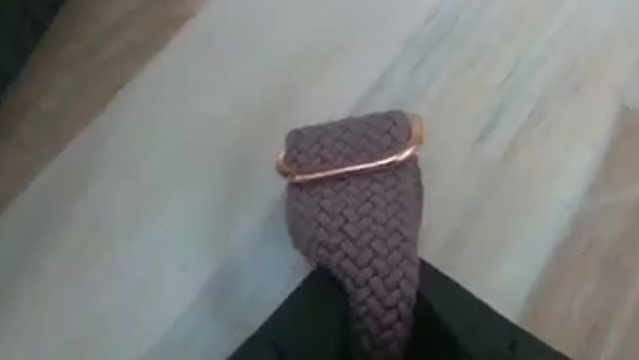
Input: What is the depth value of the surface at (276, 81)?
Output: 13.1 centimeters
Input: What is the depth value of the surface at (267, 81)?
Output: 13.1 centimeters
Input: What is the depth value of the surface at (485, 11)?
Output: 13.9 centimeters
